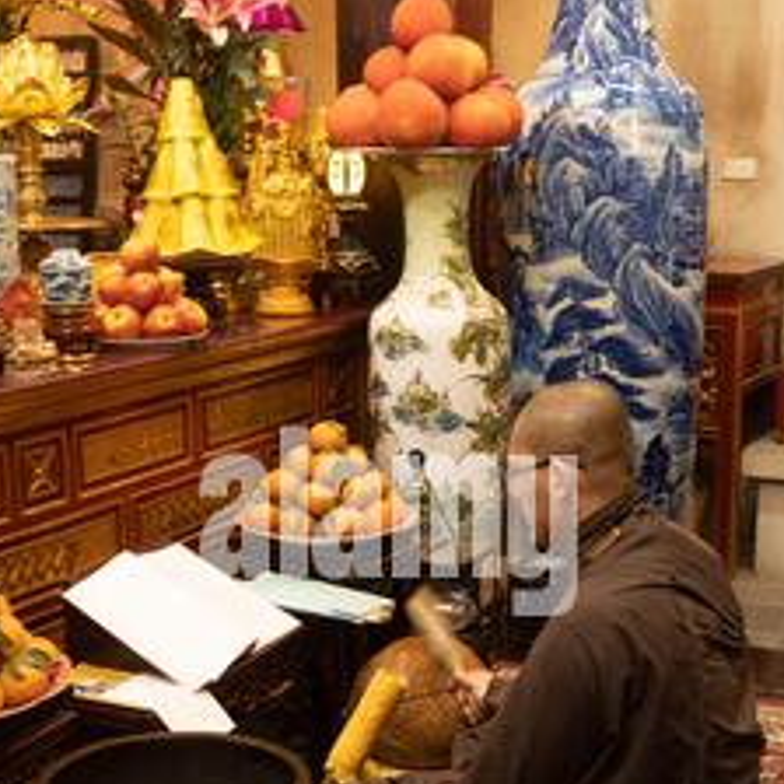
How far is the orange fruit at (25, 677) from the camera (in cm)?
250.2
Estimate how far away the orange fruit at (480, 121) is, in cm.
368.9
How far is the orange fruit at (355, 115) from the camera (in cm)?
372.1
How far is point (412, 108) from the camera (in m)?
3.648
